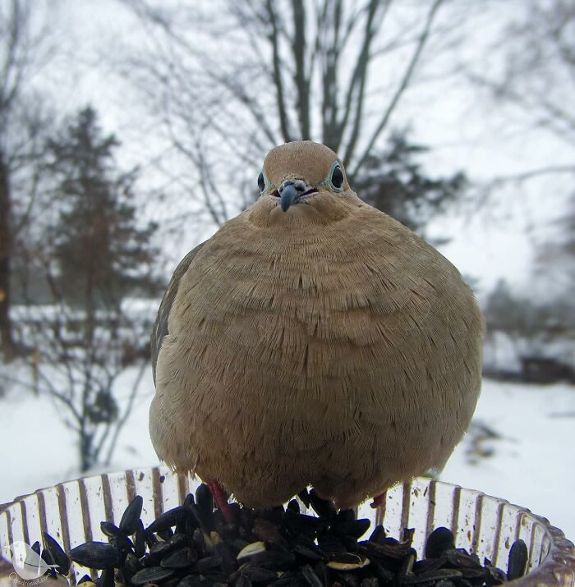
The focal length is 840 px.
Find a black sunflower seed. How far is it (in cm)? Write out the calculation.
Location: (95, 555)
Edge pixels: (70, 553), (118, 558)
Size in the image = √((118 − 70)² + (558 − 553)²) = 48 px
Actual size ≈ 1.1 cm
Depth = focal length × actual size ÷ size in the image = 840 × 1.1 ÷ 48 = 19.3 cm
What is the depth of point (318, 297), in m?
0.180
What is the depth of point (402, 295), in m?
0.183
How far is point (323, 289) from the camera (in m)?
0.181
